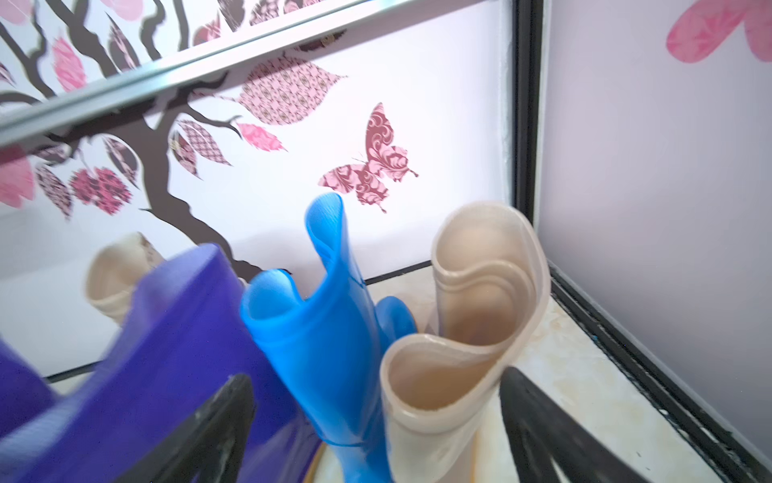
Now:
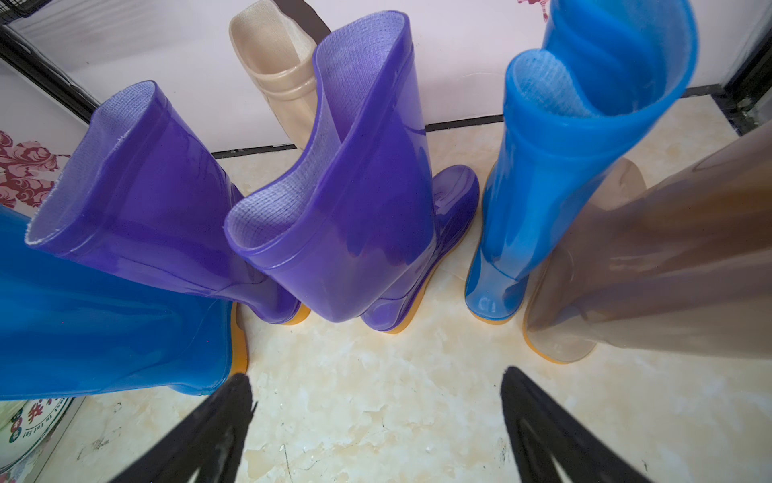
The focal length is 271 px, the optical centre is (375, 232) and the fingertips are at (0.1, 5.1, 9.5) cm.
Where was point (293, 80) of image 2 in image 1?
[126, 302]
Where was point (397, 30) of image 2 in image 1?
[208, 259]
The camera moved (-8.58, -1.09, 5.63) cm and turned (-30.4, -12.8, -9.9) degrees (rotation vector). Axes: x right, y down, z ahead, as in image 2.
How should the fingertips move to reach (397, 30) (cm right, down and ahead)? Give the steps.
Match in image 1: (208, 259)
Lens distortion: small
Without the rotation = (208, 259) rotated by (30.4, 12.8, 9.9) degrees = (280, 87)
Shift in x = 280 − 397 = -117 px
Pixels from centre = 280 − 375 = -95 px
Depth = (focal length × move right − pixels from centre × move ahead) ÷ shift = (271 × (-8.58) − (-95) × 5.63) ÷ (-117) = (-2325.18 − (-534.85)) ÷ (-117) = -1790.33 ÷ (-117) = 15.3 cm
Right of the camera ≈ 1.2 cm
Down from the camera ≈ -10.6 cm
Offset = (right, down, depth) − fingertips = (1.2, -10.6, 15.3) − (0.1, 5.1, 9.5) = (1.1, -15.7, 5.8) cm
Would the fingertips close on that exact spot? no
